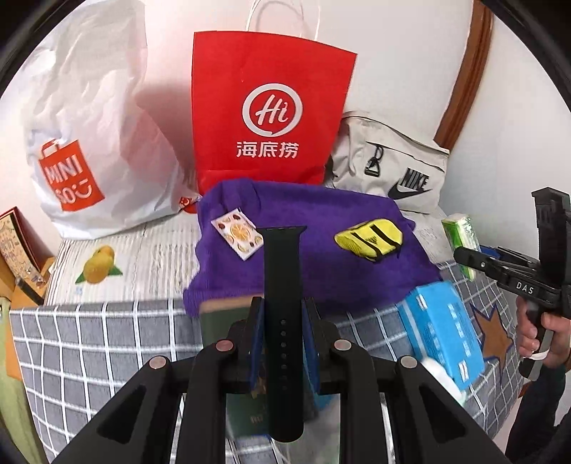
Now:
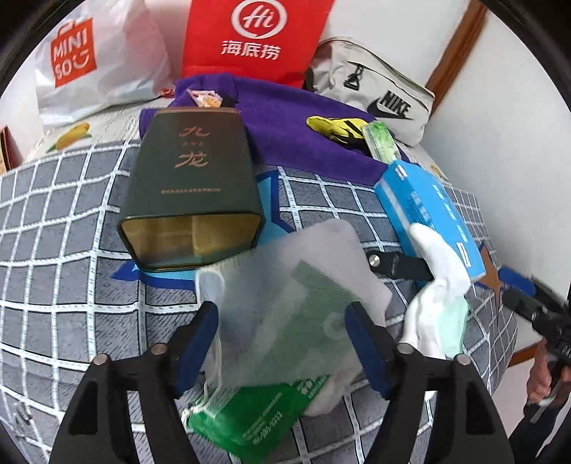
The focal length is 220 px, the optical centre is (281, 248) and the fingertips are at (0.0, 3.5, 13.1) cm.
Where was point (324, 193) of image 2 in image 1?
[355, 333]
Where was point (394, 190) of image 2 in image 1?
[414, 316]
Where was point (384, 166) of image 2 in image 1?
[408, 289]
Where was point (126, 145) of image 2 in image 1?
[171, 310]
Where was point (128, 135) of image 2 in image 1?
[162, 276]
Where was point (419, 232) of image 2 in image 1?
[430, 365]
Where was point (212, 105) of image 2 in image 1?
[241, 235]
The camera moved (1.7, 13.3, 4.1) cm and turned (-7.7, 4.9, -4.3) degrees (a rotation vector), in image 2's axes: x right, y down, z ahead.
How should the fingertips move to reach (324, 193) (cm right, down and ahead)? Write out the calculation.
In image 1: (355, 333)
Lens distortion: too large to triangulate
Depth ≈ 22.3 cm
Right of the camera ≈ 4.5 cm
Down from the camera ≈ -5.7 cm
Offset = (right, down, depth) − fingertips = (4.5, -5.7, 22.3) − (0.0, 3.5, 13.1) = (4.5, -9.2, 9.2) cm
Between the fingers? no
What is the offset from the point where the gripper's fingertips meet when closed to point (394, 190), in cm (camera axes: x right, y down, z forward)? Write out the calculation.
In image 1: (414, 316)
Lens distortion: too large to triangulate
Depth ≈ 22.2 cm
Right of the camera ≈ 13.0 cm
Down from the camera ≈ -6.6 cm
Offset = (right, down, depth) − fingertips = (13.0, -6.6, 22.2) − (0.0, 3.5, 13.1) = (13.0, -10.1, 9.1) cm
Between the fingers? no
